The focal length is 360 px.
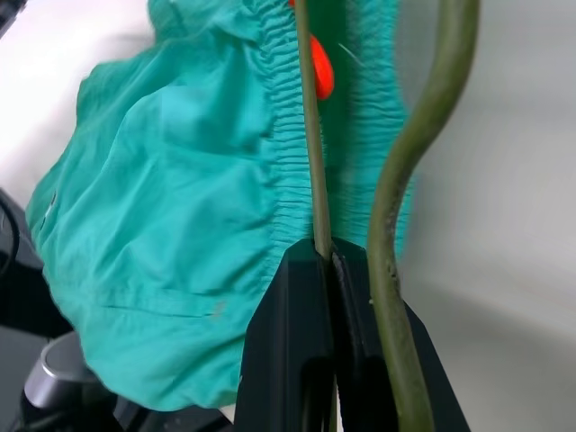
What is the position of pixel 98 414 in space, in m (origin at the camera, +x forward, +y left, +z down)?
(0.358, 0.188, 0.202)

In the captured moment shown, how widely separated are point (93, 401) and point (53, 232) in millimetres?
248

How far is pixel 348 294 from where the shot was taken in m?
0.07

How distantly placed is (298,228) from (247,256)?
2.1 centimetres

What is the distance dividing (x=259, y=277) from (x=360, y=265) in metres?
0.05

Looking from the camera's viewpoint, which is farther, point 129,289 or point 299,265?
point 129,289

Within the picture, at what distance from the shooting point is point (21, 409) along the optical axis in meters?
0.38

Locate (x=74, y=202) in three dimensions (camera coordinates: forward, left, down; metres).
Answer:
(0.201, 0.119, -0.008)

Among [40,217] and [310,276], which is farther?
[40,217]

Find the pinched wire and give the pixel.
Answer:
[310, 135]

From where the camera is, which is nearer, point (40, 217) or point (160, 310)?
point (160, 310)

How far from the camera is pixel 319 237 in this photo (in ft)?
0.28

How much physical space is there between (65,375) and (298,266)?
1.330 ft

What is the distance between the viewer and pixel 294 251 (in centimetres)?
7.9

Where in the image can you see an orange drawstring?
(321,76)

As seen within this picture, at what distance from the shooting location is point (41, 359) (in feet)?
1.25

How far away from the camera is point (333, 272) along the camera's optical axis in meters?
0.08

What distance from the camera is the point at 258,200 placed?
4.73 inches

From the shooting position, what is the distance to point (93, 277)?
0.16 metres
